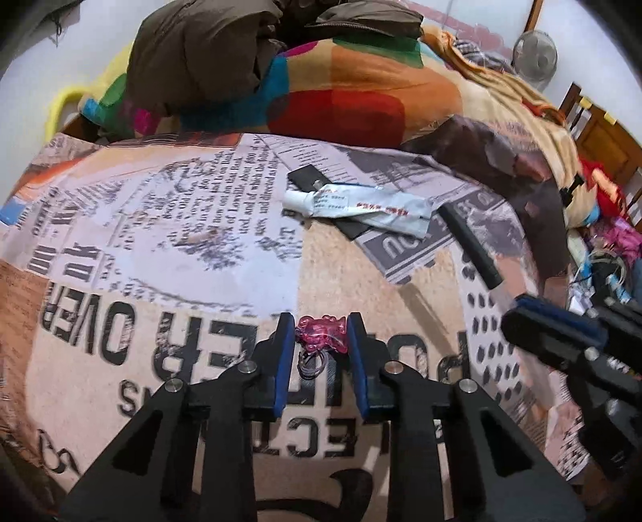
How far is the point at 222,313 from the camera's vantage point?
0.412 feet

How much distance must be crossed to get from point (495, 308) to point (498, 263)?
45 millimetres

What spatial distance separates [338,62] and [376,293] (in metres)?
0.284

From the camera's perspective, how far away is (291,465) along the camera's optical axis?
8.9 centimetres

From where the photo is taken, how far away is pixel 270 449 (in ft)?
0.302

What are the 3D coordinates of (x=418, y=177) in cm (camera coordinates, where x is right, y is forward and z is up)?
(9.0, 20.9, 7.6)

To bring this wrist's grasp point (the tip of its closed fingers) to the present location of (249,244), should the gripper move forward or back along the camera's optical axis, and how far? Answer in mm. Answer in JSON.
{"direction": "forward", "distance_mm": 20}

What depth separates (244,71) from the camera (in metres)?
0.182

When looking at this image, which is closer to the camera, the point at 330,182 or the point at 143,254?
the point at 143,254

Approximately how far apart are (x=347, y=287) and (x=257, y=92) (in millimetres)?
268

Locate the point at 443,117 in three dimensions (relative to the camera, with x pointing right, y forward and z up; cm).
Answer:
(15.6, 24.9, 18.0)

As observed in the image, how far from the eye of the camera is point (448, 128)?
9.85 inches

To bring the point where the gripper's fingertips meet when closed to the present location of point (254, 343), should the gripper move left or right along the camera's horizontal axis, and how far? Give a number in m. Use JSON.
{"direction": "left", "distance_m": 0.035}

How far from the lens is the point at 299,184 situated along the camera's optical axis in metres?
0.179

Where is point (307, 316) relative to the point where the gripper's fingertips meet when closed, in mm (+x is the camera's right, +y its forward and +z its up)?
(-8, 0, 4)

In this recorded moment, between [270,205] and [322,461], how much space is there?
6.38 inches

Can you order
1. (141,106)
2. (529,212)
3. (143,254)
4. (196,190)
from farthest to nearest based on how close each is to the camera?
1. (529,212)
2. (141,106)
3. (196,190)
4. (143,254)

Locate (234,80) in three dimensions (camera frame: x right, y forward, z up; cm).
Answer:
(-8.6, 18.6, 17.7)

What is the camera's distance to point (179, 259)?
0.455ft

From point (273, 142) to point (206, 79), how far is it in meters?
0.102

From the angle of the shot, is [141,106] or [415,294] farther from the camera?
[141,106]

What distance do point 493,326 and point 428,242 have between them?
0.080 metres

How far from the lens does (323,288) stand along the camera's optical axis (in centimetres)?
14.1

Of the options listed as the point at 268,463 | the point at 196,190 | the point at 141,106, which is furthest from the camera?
the point at 141,106

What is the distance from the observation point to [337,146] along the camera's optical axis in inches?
8.62

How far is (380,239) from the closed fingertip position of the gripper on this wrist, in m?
0.071

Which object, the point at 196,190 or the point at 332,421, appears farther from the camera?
the point at 196,190
